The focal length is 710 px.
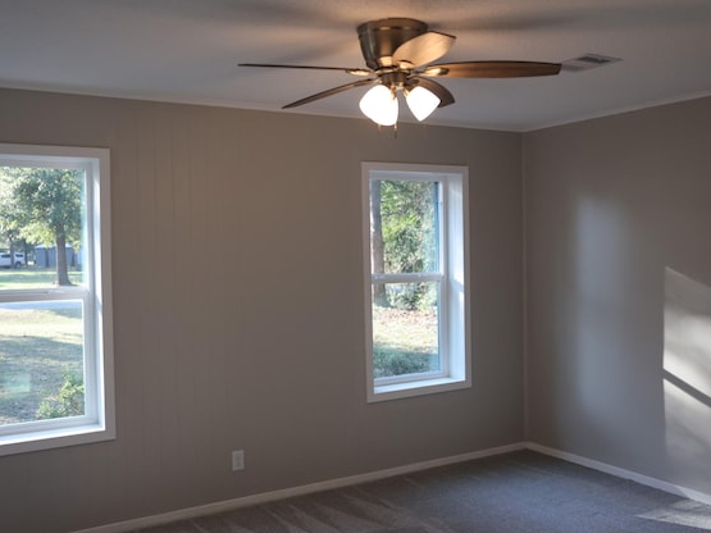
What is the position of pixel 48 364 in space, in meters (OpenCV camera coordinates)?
(-1.62, 0.52, 3.73)

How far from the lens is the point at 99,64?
123 inches

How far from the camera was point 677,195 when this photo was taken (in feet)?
13.5

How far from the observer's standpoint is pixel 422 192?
192 inches

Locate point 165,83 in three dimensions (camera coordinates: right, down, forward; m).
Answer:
(-0.95, -0.91, 3.53)

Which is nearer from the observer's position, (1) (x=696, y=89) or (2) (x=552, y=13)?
(2) (x=552, y=13)

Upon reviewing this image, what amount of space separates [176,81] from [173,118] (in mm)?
414

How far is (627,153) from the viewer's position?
440cm

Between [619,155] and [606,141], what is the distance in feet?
0.45

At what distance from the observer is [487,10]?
2458mm

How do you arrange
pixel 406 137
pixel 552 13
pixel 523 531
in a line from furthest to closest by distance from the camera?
pixel 406 137 > pixel 523 531 > pixel 552 13

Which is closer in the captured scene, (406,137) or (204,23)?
(204,23)

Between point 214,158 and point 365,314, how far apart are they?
1.35 m

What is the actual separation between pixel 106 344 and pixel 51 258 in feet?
1.77

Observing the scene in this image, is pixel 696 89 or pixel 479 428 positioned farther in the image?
pixel 479 428

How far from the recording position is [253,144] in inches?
161

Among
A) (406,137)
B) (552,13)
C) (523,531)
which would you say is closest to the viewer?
(552,13)

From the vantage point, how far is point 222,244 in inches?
157

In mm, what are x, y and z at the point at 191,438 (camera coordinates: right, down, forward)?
(-913, 959, 3932)

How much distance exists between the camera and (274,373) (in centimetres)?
417

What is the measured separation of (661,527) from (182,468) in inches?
102

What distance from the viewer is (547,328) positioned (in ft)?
16.4

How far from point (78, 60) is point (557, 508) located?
3386mm
